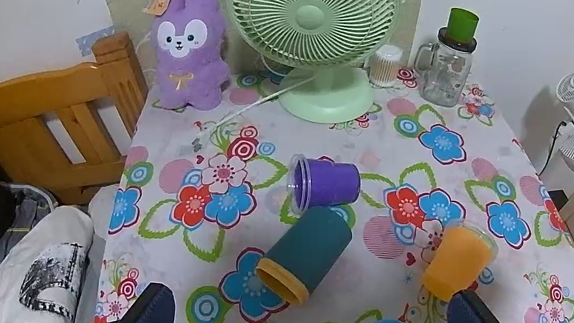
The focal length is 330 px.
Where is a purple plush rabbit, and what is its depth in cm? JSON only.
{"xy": [188, 48], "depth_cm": 48.0}
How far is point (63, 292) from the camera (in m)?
0.438
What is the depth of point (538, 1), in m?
0.520
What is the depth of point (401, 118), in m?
0.555
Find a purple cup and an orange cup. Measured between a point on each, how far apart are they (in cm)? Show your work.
Purple cup: pixel (324, 181), depth ≈ 39.5 cm
Orange cup: pixel (458, 262), depth ≈ 33.8 cm
Gap in the image plane ≈ 17.5 cm
Depth gap = 39.5 - 33.8 = 5.7 cm
Total distance = √(gap in the image plane² + depth gap²) = √(17.5² + 5.7²) = 18.4 cm
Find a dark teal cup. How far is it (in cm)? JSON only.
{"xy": [306, 255], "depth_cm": 34.5}
